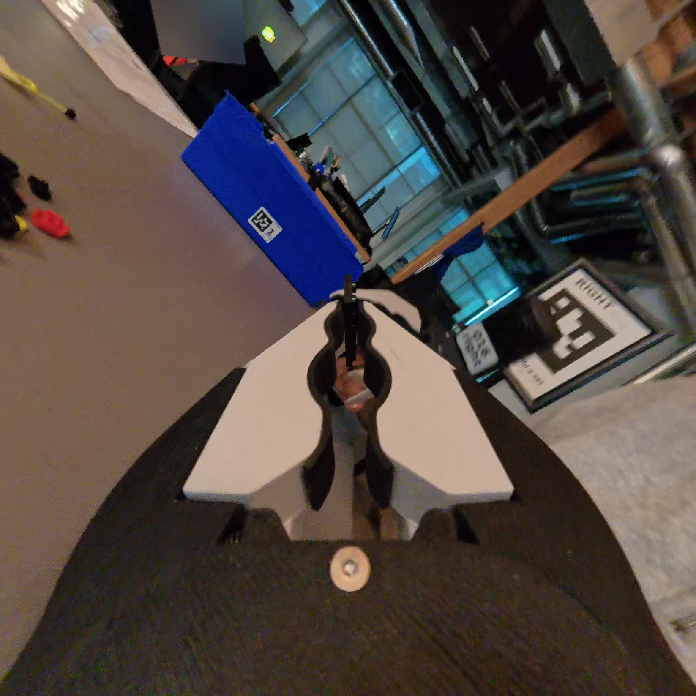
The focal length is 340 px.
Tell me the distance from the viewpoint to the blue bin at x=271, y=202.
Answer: 0.463 metres
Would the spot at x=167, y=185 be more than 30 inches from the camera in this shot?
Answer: No
